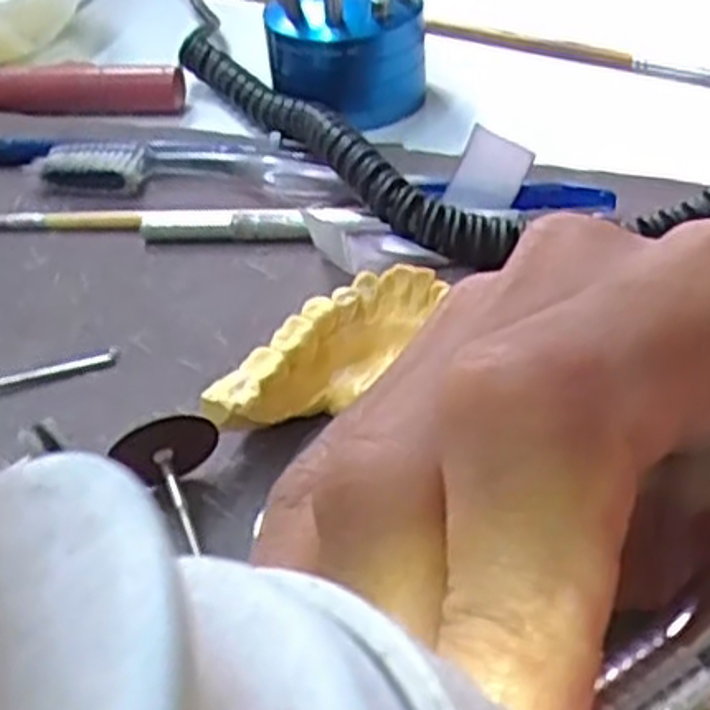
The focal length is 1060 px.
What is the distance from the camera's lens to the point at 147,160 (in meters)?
0.35

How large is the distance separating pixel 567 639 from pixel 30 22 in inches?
15.99

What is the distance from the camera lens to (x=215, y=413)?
23.9cm

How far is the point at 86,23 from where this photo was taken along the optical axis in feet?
1.53

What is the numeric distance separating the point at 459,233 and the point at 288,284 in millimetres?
52

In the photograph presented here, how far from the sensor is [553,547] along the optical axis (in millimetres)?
103

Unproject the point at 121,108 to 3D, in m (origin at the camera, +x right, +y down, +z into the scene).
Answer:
(-0.090, -0.095, 0.402)

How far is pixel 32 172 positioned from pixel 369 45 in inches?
4.82

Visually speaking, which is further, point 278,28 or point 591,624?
point 278,28

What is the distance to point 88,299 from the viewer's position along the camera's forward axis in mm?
309

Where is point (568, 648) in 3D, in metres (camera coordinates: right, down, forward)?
(0.020, 0.027, 0.102)

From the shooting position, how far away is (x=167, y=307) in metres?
0.30

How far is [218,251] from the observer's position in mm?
321

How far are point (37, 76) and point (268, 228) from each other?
141 mm

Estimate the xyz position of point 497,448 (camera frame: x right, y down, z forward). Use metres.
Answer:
(0.014, 0.009, 0.104)

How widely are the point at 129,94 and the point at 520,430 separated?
1.086 feet

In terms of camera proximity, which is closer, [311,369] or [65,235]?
[311,369]

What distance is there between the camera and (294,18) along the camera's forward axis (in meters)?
0.37

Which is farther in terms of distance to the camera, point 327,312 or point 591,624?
point 327,312

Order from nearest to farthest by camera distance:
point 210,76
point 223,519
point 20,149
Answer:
1. point 223,519
2. point 20,149
3. point 210,76

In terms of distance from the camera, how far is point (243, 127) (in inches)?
15.40

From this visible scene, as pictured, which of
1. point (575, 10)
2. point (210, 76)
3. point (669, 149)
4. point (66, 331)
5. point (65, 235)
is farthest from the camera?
point (669, 149)
